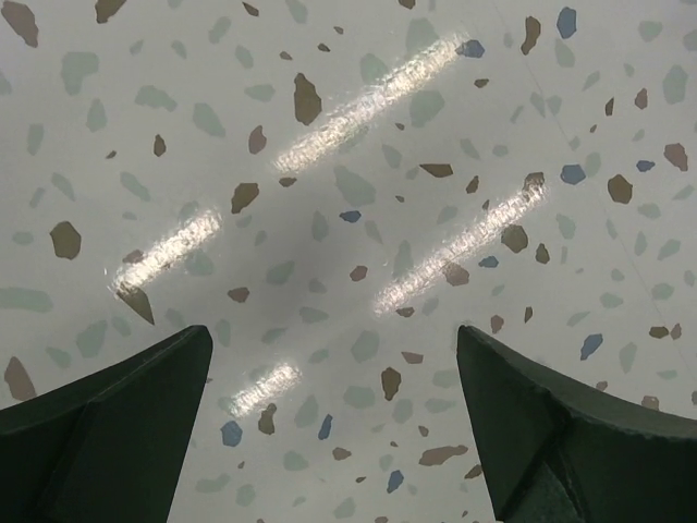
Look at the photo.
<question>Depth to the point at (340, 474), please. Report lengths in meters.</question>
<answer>Depth: 0.255m.</answer>
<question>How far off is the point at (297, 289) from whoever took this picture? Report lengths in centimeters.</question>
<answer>I'd say 23.2cm.</answer>
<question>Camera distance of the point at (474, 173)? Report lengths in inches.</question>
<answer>Depth: 9.3in.</answer>
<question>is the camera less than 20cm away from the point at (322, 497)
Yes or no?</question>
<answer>no</answer>
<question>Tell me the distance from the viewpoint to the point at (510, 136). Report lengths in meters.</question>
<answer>I'd say 0.234m.</answer>
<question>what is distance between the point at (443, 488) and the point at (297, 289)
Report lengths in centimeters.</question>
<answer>The distance is about 15.9cm.</answer>
